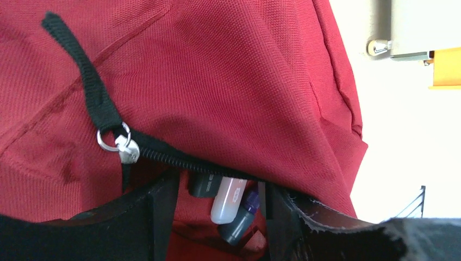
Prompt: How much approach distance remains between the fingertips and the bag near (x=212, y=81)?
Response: Roughly 1.3 centimetres

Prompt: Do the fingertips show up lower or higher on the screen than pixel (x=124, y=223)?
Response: Higher

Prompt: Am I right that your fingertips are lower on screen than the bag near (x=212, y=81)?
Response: Yes

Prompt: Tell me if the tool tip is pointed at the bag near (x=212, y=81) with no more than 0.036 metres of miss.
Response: No

